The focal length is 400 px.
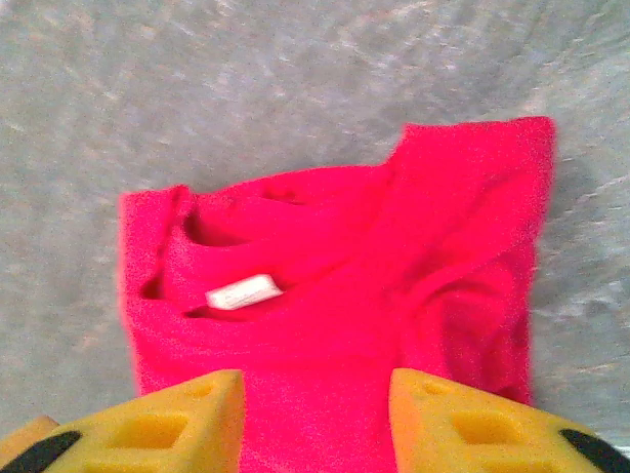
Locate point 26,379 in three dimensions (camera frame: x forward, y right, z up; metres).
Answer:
(0.416, -0.303, -0.149)

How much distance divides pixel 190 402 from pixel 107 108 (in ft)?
0.962

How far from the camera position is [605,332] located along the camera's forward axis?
0.160m

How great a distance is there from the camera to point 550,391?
0.173 meters

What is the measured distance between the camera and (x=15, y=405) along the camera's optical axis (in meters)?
0.435

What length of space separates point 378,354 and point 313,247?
5.3 centimetres

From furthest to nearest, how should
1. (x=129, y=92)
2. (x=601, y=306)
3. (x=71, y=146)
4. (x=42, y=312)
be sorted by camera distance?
(x=42, y=312) → (x=71, y=146) → (x=129, y=92) → (x=601, y=306)

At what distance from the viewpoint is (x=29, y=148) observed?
1.192ft

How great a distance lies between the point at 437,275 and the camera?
0.156m

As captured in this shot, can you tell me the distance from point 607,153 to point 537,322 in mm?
74

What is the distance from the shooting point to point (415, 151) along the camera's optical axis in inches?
6.02

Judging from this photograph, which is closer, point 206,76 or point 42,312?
point 206,76

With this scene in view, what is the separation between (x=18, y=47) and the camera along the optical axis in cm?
35.3

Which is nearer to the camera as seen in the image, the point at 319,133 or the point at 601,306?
the point at 601,306

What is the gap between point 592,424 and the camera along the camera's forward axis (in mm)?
166

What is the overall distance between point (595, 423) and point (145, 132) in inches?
11.98

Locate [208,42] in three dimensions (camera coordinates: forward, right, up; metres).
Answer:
(0.246, -0.066, 0.119)

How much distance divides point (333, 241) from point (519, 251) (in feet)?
0.239

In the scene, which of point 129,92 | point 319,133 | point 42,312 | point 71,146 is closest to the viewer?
point 319,133

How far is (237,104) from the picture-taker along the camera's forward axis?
240mm

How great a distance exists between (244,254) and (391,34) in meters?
0.125

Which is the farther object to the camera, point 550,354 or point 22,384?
point 22,384

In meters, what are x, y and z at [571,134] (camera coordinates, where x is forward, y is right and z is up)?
(0.159, 0.103, 0.041)
